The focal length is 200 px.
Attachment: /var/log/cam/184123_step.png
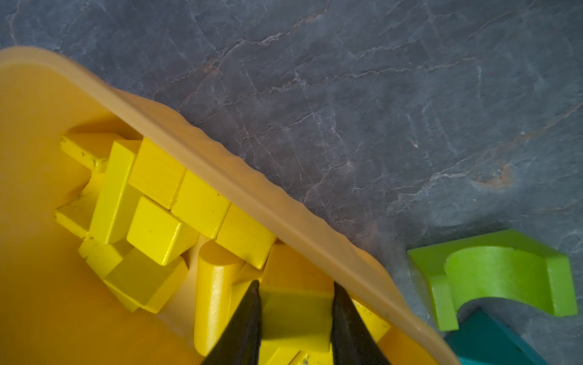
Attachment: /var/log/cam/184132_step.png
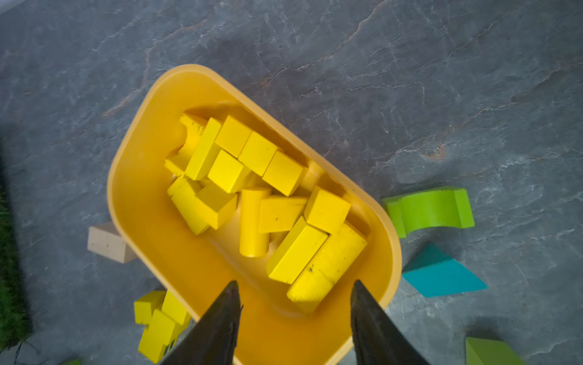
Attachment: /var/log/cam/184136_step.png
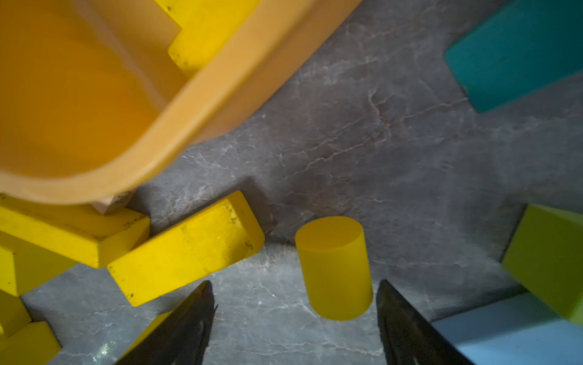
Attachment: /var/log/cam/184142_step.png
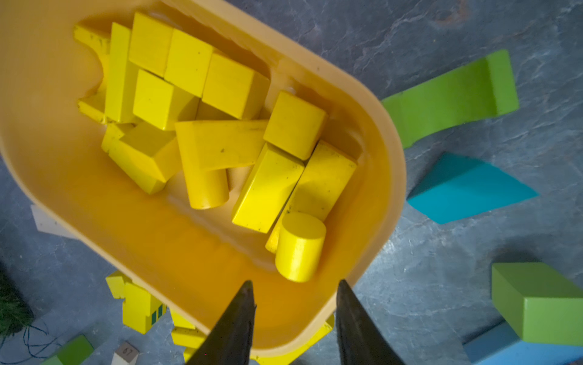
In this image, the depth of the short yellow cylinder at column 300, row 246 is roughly 12.4 cm.
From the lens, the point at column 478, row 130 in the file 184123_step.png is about 11.2 cm away.
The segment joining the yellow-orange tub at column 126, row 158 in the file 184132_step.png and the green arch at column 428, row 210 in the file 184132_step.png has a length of 27.8 cm.
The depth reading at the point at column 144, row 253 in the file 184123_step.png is 12.1 cm.
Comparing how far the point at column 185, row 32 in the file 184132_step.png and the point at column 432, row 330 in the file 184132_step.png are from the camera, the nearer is the point at column 432, row 330 in the file 184132_step.png.
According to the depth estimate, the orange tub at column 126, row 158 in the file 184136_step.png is 3.9 cm from the camera.
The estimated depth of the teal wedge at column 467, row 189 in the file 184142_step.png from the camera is 11.4 cm.
